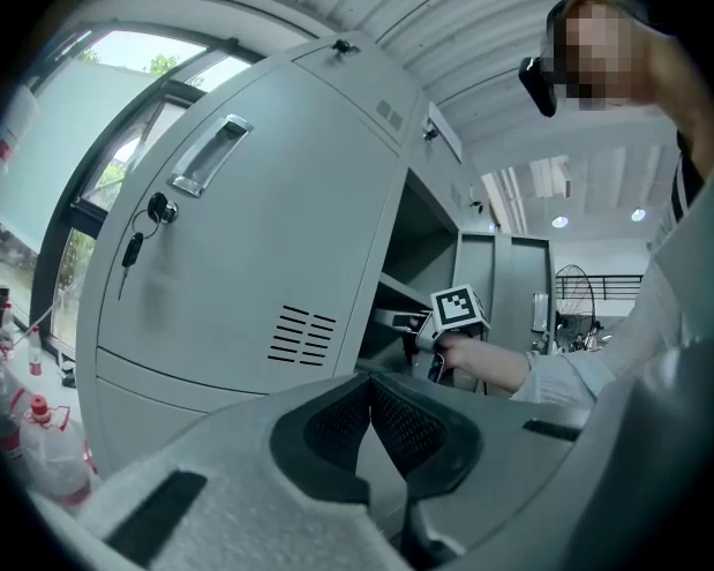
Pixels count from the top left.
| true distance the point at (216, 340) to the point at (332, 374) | 13.8cm |
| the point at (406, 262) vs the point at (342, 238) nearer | the point at (342, 238) |
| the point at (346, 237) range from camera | 21.8cm |
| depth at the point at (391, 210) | 26.8cm |
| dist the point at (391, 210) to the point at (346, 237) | 10.4cm |
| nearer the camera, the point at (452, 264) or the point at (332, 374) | the point at (332, 374) |
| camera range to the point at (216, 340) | 13.3cm |
